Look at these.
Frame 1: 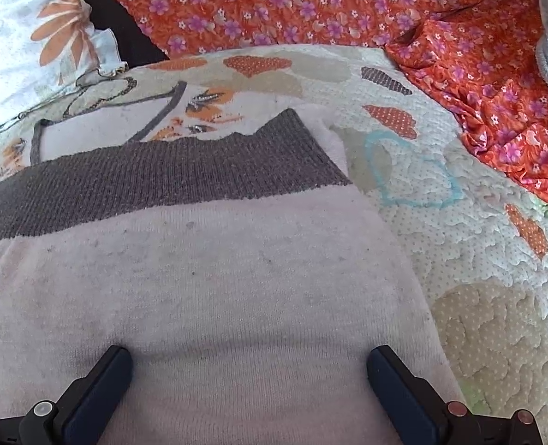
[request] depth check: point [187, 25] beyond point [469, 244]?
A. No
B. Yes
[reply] B.
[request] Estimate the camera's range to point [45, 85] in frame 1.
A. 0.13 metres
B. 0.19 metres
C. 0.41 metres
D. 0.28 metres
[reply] D.
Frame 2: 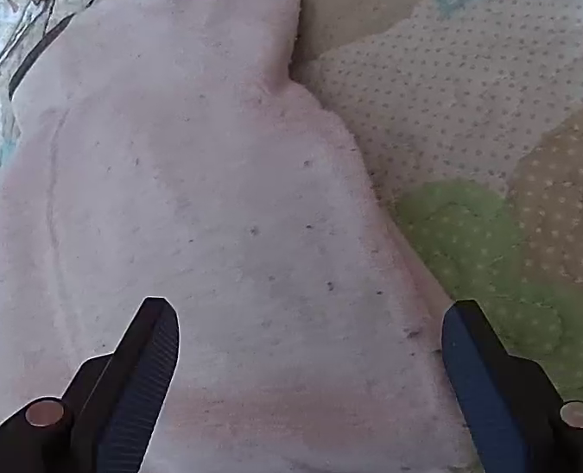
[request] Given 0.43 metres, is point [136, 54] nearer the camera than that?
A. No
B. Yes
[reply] B.
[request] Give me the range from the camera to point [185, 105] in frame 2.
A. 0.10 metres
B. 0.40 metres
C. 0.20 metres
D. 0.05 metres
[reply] C.
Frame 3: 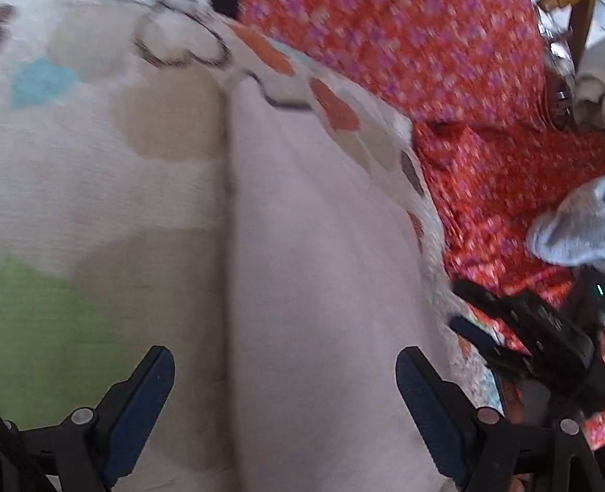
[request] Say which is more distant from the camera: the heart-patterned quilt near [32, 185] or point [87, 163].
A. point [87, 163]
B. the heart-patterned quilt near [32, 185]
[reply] A.
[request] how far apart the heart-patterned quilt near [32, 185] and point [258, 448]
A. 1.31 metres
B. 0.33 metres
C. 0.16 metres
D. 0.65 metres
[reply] C.
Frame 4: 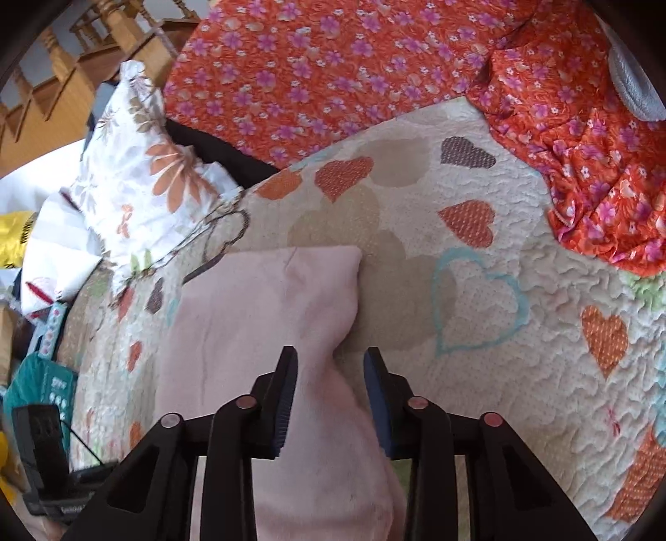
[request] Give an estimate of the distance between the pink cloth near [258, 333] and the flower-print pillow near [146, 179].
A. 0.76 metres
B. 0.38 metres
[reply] B.
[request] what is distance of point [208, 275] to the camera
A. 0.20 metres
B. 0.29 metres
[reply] B.
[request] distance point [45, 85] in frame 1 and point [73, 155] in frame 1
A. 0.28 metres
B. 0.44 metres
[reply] A.
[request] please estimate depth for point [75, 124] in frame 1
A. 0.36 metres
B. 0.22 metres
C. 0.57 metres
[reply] B.
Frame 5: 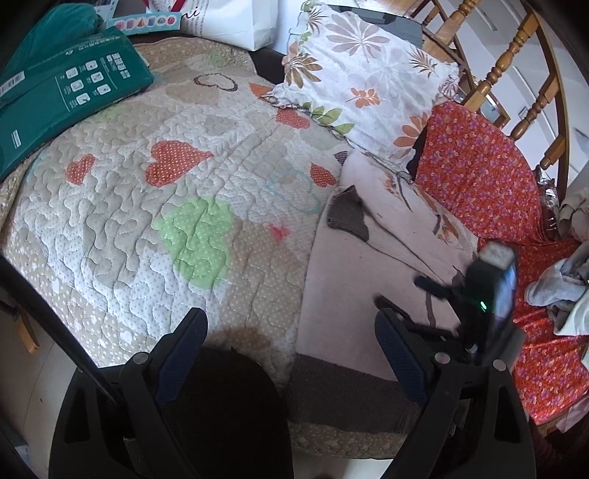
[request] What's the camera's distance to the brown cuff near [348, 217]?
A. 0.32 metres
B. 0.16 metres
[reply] A.
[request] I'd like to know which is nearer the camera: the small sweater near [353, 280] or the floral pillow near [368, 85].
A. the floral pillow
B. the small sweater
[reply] B.
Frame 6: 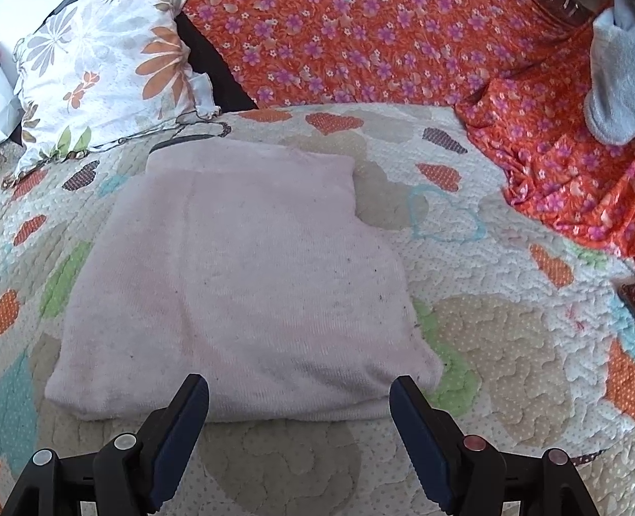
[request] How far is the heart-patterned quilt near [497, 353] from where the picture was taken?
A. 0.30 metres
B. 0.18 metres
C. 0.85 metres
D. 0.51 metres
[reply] B.
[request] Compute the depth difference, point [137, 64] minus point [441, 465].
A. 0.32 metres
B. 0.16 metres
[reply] A.
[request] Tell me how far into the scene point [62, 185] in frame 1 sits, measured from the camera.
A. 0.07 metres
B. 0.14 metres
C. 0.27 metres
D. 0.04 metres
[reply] B.
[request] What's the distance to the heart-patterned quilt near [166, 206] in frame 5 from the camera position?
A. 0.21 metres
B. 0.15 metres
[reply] A.
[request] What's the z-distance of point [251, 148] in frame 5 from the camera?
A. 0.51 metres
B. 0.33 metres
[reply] B.
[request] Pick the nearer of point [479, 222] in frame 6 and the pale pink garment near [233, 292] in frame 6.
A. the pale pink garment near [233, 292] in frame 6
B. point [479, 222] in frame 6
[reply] A.
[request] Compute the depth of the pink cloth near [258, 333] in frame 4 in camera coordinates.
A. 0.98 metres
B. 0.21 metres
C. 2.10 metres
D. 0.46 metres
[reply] B.
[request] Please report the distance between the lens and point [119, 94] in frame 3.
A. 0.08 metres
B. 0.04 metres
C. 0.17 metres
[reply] C.
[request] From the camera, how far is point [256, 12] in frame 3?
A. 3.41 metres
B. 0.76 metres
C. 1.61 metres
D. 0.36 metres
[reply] D.
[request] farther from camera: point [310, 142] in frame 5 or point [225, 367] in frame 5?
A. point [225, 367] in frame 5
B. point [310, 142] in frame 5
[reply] B.
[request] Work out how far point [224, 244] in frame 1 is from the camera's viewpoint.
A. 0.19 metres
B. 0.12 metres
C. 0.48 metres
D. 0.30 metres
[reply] B.
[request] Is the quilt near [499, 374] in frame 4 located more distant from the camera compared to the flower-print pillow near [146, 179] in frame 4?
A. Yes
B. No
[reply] B.
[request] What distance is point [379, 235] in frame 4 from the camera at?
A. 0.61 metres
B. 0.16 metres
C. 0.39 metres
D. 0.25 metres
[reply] D.
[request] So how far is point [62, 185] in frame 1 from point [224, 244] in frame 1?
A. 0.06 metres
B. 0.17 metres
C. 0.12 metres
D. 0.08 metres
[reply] C.
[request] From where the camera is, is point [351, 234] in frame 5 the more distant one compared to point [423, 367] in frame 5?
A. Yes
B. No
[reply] A.
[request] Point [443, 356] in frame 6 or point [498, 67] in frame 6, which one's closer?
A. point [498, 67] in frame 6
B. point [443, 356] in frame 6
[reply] B.
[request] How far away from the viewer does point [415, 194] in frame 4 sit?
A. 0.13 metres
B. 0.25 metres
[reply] B.
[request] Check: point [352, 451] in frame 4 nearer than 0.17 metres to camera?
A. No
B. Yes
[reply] B.
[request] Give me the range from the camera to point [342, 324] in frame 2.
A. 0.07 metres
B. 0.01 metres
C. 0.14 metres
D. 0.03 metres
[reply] C.
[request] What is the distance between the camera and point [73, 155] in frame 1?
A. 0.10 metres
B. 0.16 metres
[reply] B.
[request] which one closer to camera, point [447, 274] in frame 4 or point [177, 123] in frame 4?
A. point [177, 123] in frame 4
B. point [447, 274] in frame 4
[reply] B.
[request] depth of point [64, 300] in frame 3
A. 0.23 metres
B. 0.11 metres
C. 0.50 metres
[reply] B.
